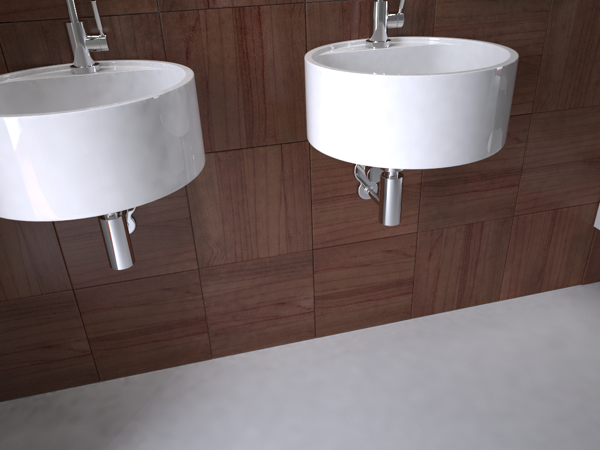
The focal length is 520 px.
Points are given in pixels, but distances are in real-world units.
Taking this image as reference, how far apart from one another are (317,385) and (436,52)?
2.98 feet

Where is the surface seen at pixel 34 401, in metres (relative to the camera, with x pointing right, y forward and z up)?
(-0.72, 1.41, -0.48)

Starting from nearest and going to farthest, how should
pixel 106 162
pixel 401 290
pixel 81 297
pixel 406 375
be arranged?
1. pixel 106 162
2. pixel 81 297
3. pixel 406 375
4. pixel 401 290

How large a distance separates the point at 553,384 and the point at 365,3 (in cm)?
109

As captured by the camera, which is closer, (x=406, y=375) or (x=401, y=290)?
(x=406, y=375)

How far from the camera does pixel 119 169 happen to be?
80 centimetres

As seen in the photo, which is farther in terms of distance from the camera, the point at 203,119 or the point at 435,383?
the point at 435,383

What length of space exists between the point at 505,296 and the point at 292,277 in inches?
29.6

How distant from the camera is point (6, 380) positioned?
139cm

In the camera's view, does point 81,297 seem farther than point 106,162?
Yes

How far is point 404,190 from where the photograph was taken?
1.43m

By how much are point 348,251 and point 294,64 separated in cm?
55

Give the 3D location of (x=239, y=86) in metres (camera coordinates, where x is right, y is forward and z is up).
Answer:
(-0.14, 1.19, 0.32)

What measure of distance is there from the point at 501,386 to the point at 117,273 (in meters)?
1.06

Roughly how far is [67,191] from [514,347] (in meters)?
1.30

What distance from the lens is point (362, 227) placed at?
1454mm

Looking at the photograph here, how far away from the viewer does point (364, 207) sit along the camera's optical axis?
143 centimetres

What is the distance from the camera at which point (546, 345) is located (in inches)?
60.3

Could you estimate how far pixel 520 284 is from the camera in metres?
1.71

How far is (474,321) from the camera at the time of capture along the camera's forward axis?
5.38ft

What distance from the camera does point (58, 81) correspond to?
3.34 ft

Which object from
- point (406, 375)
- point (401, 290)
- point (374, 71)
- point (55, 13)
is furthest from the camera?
point (401, 290)

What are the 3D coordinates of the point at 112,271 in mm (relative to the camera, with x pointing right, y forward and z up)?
(-477, 1319, -118)
